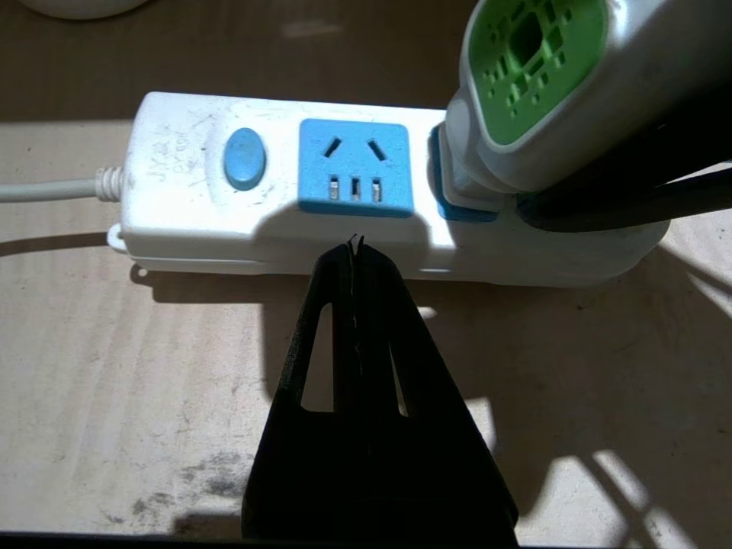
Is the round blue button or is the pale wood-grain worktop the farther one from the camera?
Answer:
the pale wood-grain worktop
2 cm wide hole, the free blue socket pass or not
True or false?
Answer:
false
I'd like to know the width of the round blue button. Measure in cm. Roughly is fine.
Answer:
1 cm
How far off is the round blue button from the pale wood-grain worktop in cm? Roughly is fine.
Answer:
10 cm
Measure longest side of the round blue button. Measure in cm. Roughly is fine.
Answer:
2 cm
